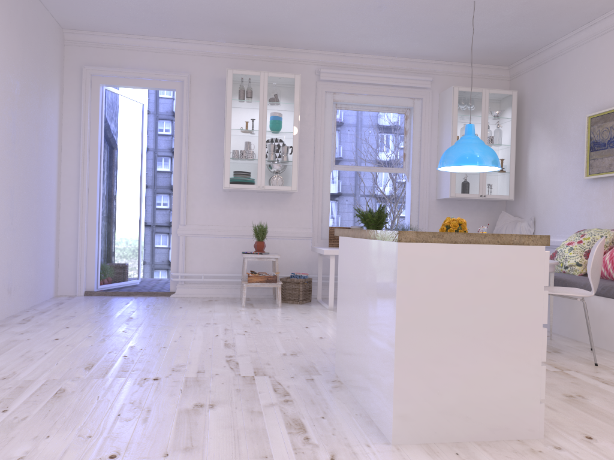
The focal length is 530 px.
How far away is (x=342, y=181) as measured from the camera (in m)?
9.84

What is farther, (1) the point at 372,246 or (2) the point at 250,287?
(2) the point at 250,287

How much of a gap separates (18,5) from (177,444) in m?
4.22

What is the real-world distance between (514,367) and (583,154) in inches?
155

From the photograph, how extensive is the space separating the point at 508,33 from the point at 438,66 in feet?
3.70

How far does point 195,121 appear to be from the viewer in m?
6.12

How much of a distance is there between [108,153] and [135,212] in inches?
35.9

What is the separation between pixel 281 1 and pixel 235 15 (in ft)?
1.94

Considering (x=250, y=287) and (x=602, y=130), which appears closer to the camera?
(x=602, y=130)

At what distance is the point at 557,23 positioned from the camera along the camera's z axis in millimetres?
5247

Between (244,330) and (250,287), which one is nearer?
(244,330)

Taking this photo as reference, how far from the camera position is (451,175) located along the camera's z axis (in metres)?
6.22

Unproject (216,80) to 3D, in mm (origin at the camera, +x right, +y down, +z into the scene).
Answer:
(-1045, -1732, 6156)

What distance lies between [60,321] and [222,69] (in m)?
3.32

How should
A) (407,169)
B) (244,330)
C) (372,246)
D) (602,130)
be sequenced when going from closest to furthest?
(372,246), (244,330), (602,130), (407,169)

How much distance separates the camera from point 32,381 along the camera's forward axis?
2.76 meters

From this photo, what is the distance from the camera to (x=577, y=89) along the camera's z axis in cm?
547

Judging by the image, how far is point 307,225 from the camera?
250 inches

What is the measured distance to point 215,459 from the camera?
191cm

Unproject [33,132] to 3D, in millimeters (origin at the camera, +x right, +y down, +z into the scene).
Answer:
(-2573, -924, 5010)

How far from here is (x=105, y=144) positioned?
20.6ft

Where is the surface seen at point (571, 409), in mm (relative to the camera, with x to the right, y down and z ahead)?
(1282, 870, 2576)

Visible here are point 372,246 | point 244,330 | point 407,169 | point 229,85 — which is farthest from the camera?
point 407,169
